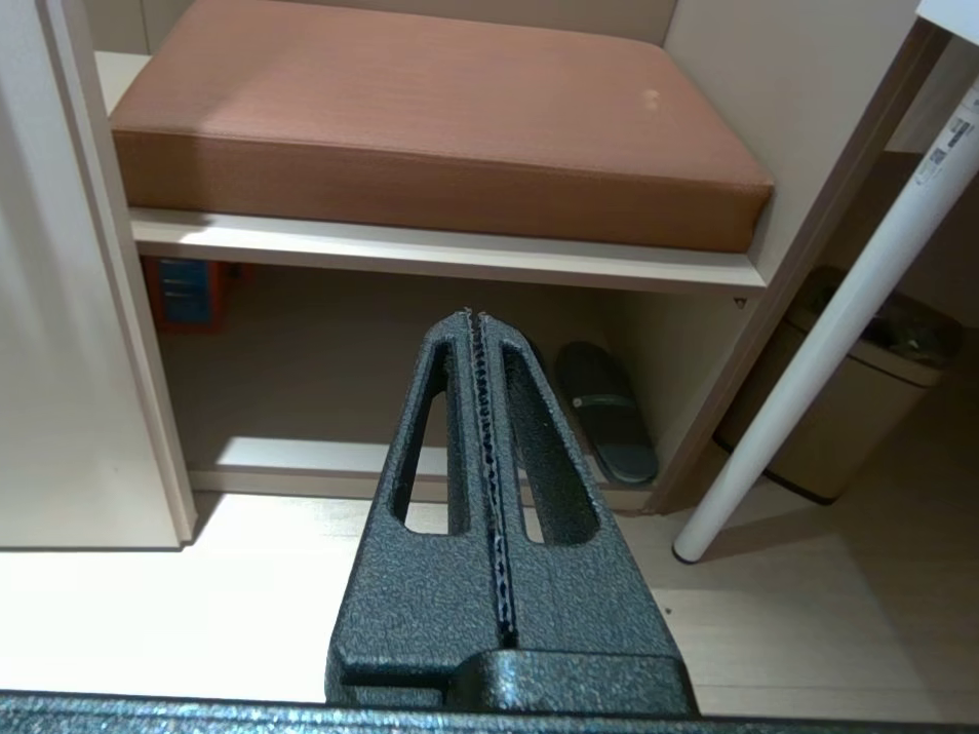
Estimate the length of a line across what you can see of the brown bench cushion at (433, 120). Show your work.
Real span ~ 67.4 cm
Edge pixels: (125, 96), (741, 144)
Span in pixels = sqrt((741 - 125)**2 + (144 - 96)**2) = 618 px
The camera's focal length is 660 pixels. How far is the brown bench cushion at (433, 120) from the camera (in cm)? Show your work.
Depth = focal length * real span / span in pixels = 660 * 67.4 / 618 = 72.0 cm
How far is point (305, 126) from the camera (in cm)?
67.0
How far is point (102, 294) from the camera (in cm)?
60.0
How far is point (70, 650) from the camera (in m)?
0.782
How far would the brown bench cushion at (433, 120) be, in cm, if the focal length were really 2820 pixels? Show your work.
Depth = focal length * real span / span in pixels = 2820 * 67.4 / 618 = 307.6 cm
